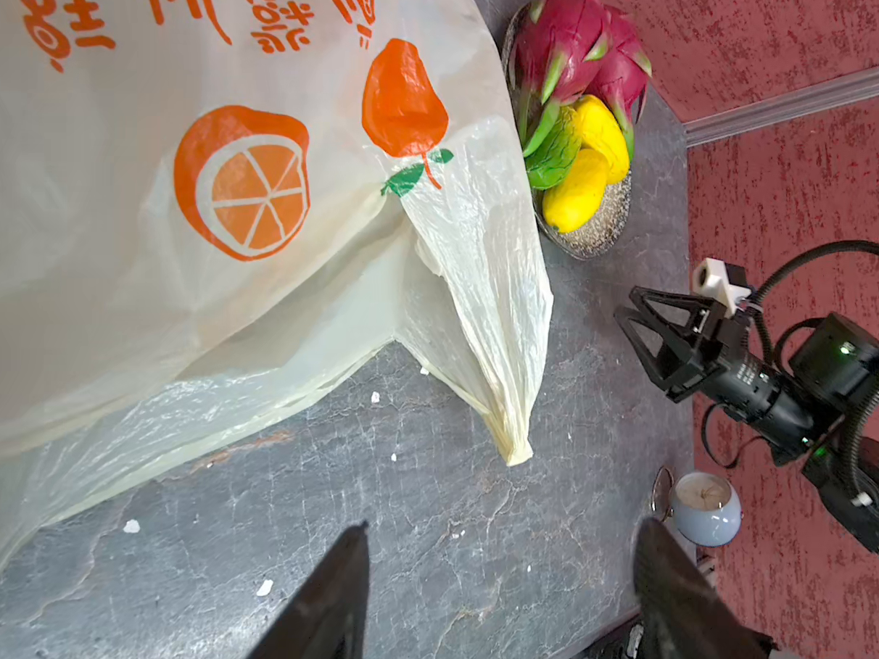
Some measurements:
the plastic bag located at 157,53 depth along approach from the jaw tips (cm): 11.2
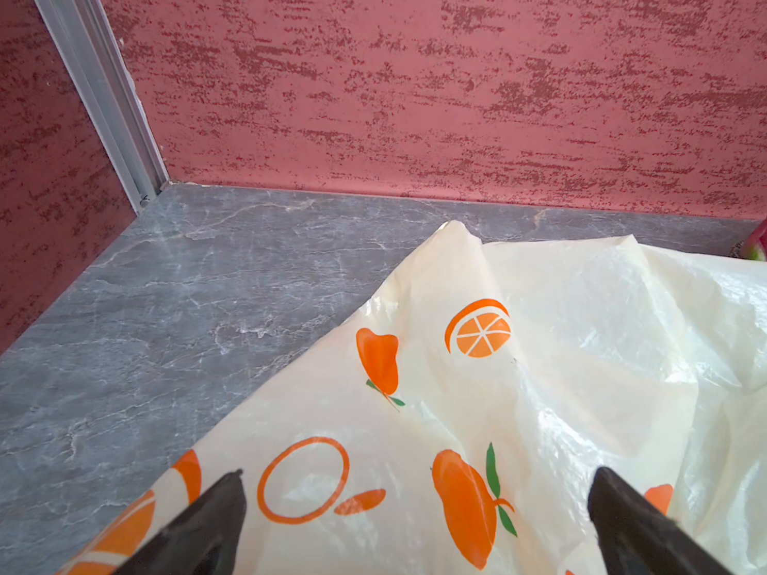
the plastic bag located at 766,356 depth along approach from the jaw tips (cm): 9.5
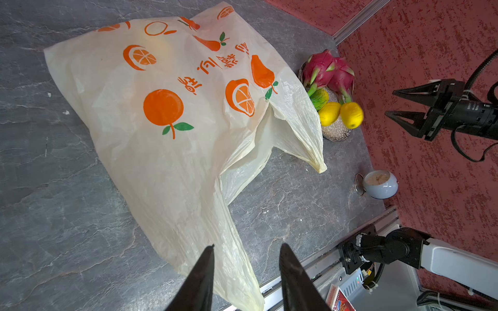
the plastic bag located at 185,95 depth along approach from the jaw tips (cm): 15.3
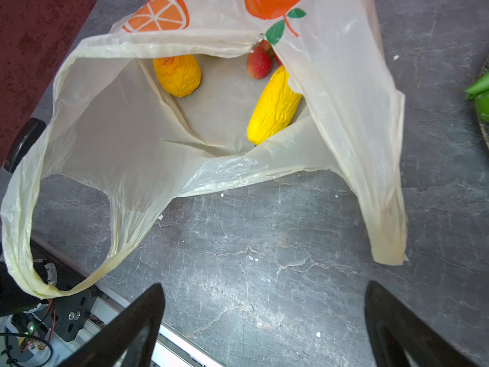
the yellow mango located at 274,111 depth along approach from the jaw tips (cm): 20.7
